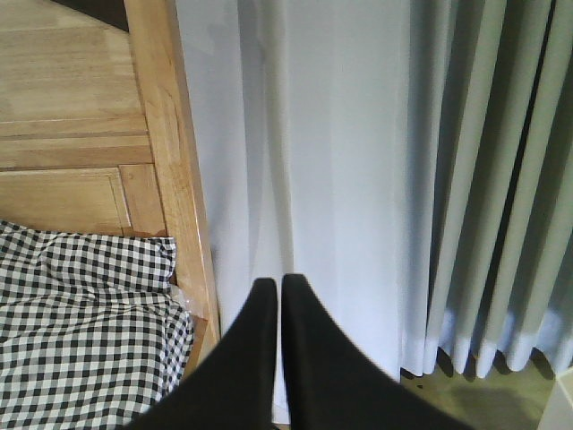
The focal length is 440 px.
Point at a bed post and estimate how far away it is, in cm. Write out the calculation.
Pixel: (174, 180)
Opposite edges: (158, 185), (200, 179)
Size in pixels = sqrt((200 - 158)^2 + (185 - 179)^2) = 42 px
Real size ≈ 7.6 cm
Distance = focal length * real size / size in pixels = 440 * 7.6 / 42 = 79.6 cm
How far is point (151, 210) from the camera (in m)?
0.818
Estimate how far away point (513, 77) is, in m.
0.884
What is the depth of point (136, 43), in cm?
68.3
